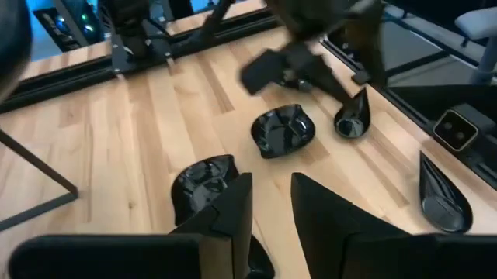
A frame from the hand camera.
<question>Robot self-check: advance 10 cm in gripper direction; still short of the squarish plate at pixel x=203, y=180?
A. Yes B. No</question>
<answer>A. Yes</answer>
<question>Determine the left-right offset of the squarish plate from the fingertips.
A. left: 6.9 cm B. right: 6.9 cm</question>
<answer>A. left: 6.9 cm</answer>
